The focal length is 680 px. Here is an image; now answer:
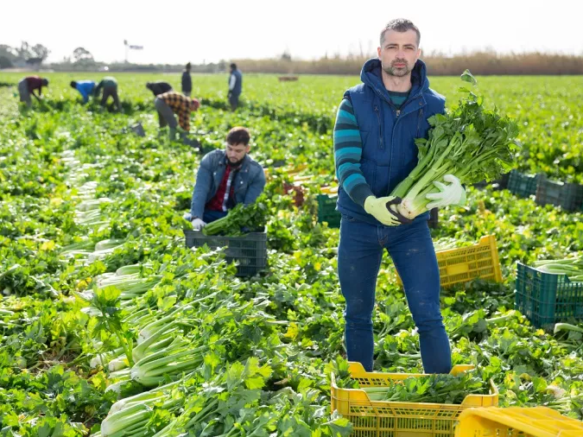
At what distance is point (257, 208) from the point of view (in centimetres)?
577

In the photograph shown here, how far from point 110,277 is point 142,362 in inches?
71.0

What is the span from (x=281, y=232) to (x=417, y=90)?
365cm

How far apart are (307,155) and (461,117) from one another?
8503 mm

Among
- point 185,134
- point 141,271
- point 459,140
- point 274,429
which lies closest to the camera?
point 274,429

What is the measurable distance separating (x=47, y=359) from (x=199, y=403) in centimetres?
189

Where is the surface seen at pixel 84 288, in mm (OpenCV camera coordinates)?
(-1728, 587, 5613)

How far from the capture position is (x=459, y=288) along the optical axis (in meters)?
5.86

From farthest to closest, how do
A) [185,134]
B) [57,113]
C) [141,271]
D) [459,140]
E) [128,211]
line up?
[57,113] > [185,134] > [128,211] > [141,271] > [459,140]

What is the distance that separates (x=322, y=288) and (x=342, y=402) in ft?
8.95

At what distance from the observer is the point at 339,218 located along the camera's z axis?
8.02 m

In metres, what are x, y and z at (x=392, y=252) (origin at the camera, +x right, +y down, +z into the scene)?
(0.53, 0.18, 3.56)

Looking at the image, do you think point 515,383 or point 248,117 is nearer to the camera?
point 515,383

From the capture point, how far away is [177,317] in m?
4.02

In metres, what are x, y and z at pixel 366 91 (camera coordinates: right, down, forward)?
(0.38, -0.65, 3.47)

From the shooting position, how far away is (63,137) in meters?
13.6

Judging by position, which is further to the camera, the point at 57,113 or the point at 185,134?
the point at 57,113

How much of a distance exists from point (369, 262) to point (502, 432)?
1438 millimetres

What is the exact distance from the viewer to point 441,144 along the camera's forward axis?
3.40 meters

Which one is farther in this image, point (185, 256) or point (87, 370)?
point (185, 256)

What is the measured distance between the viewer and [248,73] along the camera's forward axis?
77875 mm

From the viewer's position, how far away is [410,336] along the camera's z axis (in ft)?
14.9

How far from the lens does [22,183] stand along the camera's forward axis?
9331 mm
